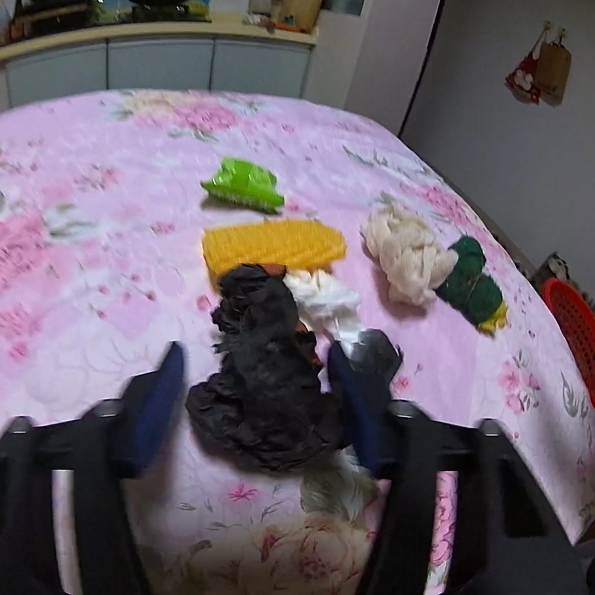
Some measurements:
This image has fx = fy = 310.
Which way would a fan aimed from the cream cloth wad at column 403, row 250 at the yellow ridged sponge push the air, right or left as seen by the camera?
left
Would a person facing the camera need to reach to their right to get the pink floral cloth at column 50, row 290?
yes
If the arm on the image's right takes whichever of the two is further right, which does it take, the cream cloth wad at column 403, row 250 or the green wrapper?
the cream cloth wad
Where should a robot be, right or left of the pink floral cloth at column 50, row 290, to push it away from the side edge of the picture it's nearest?
left
